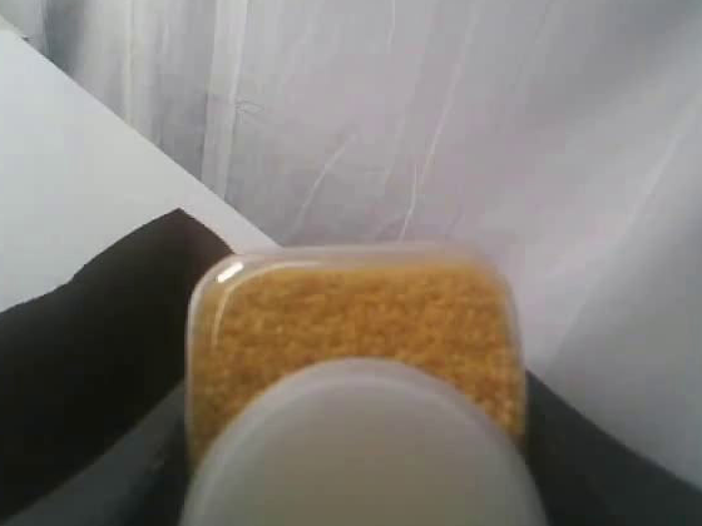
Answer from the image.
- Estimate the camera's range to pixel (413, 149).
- 704 mm
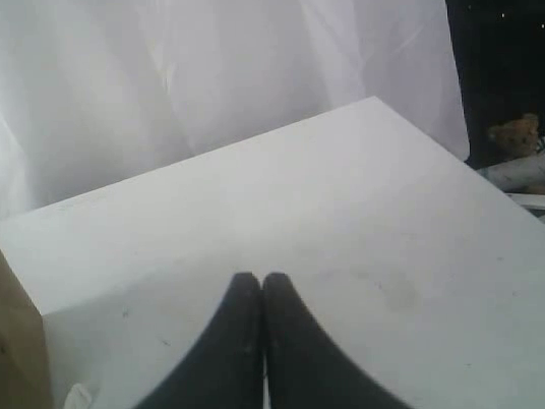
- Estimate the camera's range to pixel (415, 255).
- 456 mm
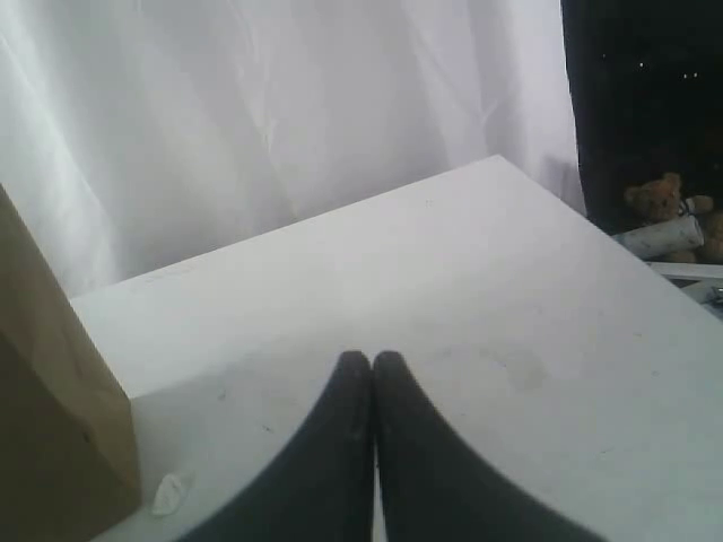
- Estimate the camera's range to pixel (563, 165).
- 872 mm
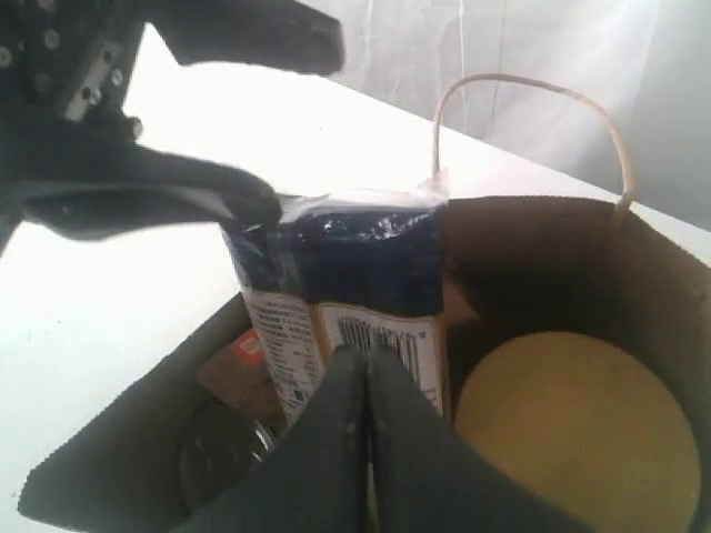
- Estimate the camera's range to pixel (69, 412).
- 465 mm
